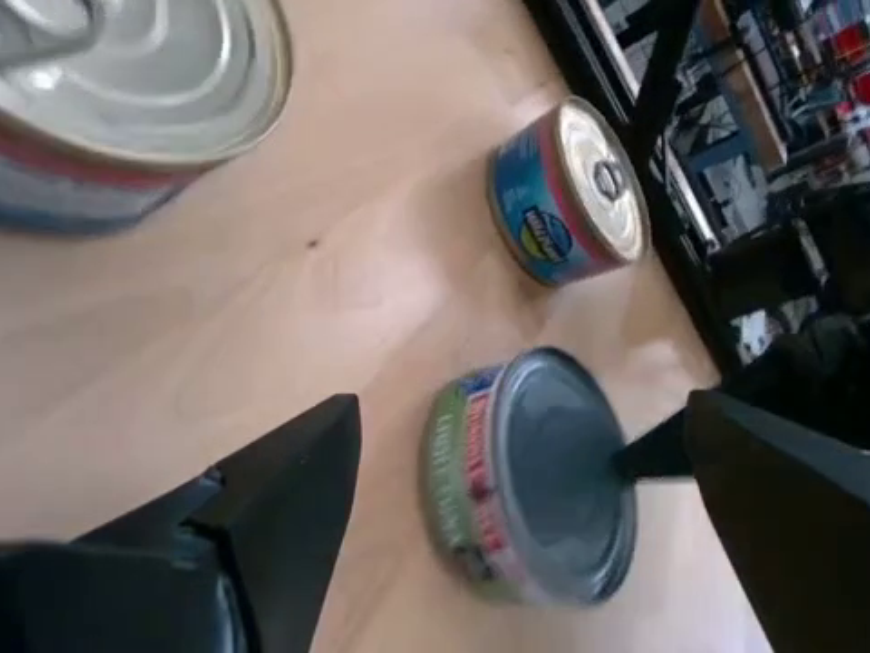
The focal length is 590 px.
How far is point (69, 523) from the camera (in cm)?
11.6
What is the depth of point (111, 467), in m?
0.125
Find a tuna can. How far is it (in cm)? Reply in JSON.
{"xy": [530, 508], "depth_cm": 18.8}
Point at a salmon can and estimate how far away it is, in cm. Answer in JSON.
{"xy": [566, 200], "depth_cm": 25.9}
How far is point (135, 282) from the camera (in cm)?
14.1
